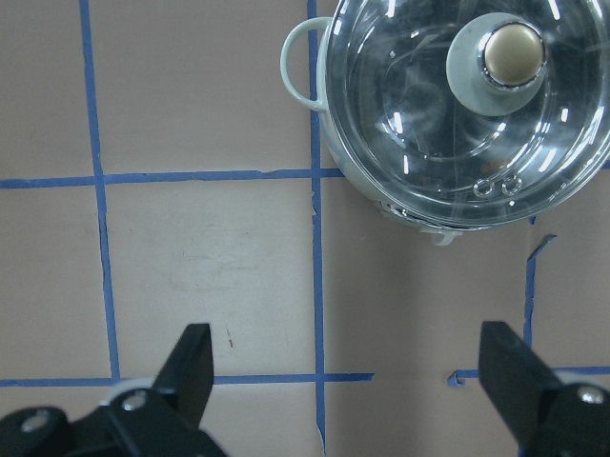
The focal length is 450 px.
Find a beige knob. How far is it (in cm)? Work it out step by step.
Position in the image: (513, 57)
Edge pixels: (514, 24), (514, 86)
Size in the image = 86 - 24 = 62 px
Real size ≈ 3.8 cm
Depth = focal length × real size / size in the image = 450 × 3.8 / 62 = 27.6 cm
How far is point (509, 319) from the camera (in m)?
0.504
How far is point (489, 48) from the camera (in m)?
0.281
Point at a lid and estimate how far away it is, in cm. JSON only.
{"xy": [467, 104], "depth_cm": 30.8}
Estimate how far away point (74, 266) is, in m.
0.499
